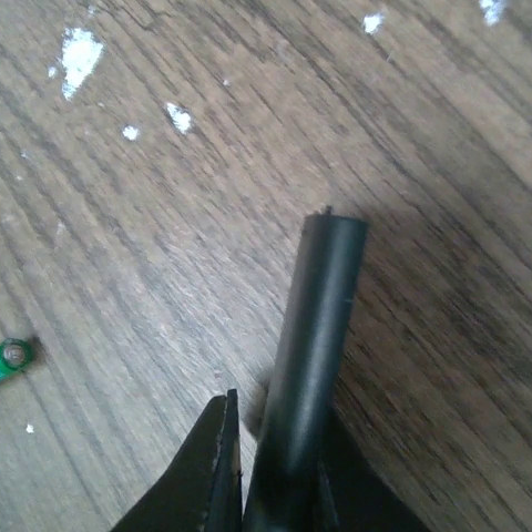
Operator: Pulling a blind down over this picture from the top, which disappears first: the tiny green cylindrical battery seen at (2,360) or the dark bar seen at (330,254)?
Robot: The dark bar.
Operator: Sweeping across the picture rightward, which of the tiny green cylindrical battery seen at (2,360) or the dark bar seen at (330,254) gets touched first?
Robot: The tiny green cylindrical battery.
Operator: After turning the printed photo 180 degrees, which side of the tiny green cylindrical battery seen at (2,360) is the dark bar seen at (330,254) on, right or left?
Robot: Left.
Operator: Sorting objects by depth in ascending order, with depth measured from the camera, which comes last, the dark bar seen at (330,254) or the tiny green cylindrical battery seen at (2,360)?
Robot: The tiny green cylindrical battery.
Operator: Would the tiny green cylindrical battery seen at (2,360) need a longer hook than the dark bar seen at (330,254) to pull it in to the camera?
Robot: Yes.
